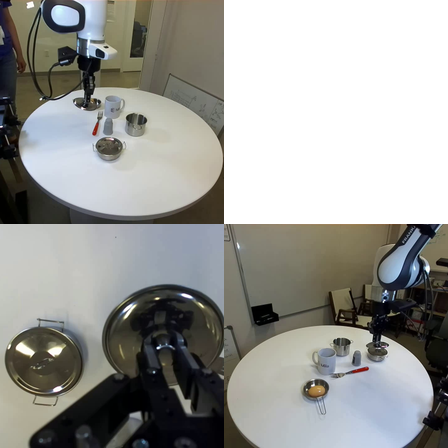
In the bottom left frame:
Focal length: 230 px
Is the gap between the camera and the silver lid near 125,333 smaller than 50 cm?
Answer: Yes
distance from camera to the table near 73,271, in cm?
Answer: 31.6 cm
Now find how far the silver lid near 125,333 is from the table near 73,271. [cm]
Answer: 16.2 cm
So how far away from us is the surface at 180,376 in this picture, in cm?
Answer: 15.0 cm
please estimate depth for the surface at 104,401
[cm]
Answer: 10.1 cm
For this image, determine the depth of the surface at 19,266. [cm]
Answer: 31.8 cm
